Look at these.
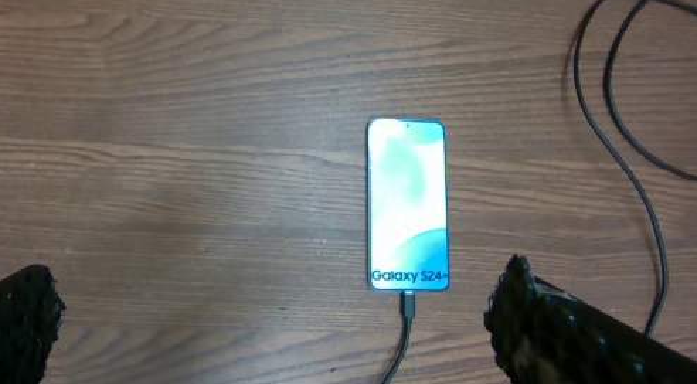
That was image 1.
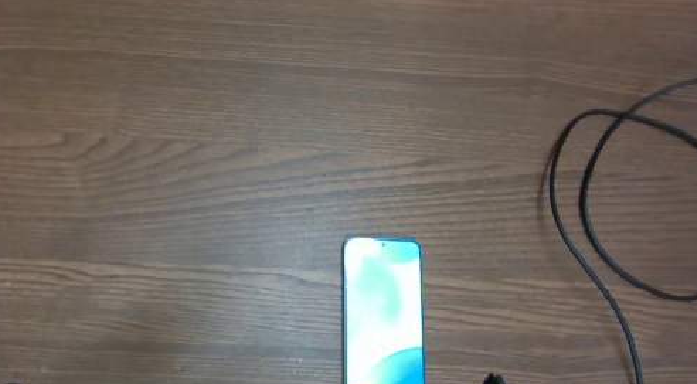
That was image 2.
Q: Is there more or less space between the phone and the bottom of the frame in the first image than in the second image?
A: more
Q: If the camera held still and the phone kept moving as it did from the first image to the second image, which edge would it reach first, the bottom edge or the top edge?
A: the bottom edge
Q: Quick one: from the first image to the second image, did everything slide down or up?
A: down
